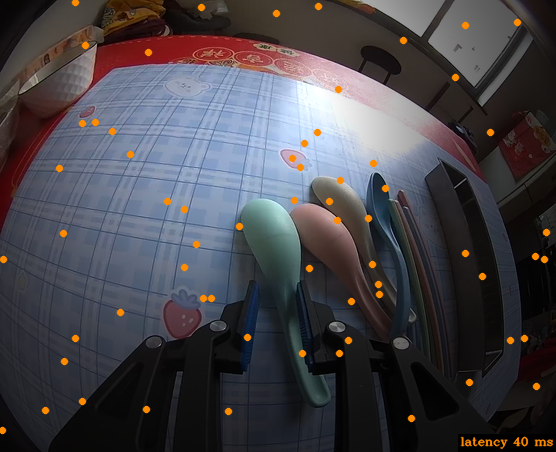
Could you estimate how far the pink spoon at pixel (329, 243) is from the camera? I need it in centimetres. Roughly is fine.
14 centimetres

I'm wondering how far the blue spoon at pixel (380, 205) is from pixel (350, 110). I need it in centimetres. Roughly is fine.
18 centimetres

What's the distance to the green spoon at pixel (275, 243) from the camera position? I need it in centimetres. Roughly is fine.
13 centimetres

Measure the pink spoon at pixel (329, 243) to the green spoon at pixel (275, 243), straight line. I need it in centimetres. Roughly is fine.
4 centimetres

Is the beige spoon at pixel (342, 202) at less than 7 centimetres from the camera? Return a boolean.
False

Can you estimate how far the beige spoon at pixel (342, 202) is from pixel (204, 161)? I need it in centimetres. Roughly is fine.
12 centimetres

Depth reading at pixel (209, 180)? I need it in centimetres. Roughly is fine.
16 centimetres

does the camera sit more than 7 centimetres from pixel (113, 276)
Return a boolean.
True

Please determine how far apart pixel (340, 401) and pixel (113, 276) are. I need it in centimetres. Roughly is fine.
14 centimetres

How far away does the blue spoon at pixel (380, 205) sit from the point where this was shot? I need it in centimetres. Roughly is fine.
17 centimetres

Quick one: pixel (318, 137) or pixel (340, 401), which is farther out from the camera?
Pixel (318, 137)

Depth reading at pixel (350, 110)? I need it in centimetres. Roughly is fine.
27 centimetres

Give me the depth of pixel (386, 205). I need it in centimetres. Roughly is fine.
18 centimetres

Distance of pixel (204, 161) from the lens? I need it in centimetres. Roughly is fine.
16 centimetres

